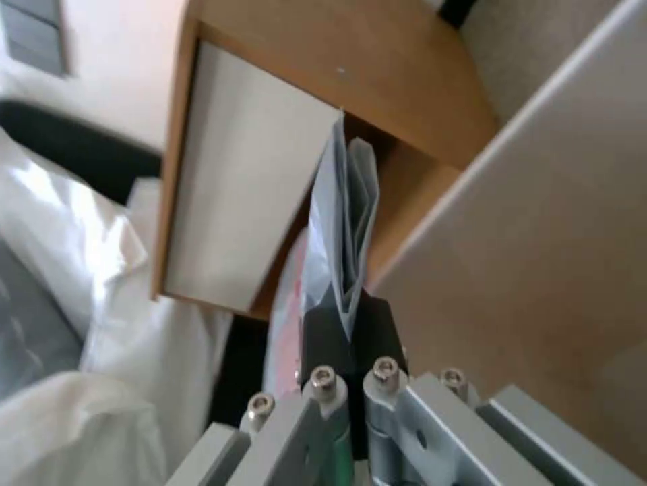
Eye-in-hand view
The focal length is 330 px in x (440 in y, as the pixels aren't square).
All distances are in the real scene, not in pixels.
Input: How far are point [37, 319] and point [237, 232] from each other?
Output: The straight-line distance between point [37, 319] and point [237, 232] is 46.7cm.
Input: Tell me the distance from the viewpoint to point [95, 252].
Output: The camera depth at point [95, 252] is 64.6cm.
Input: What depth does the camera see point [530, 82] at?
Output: Point [530, 82] appears at a camera distance of 45.8cm.
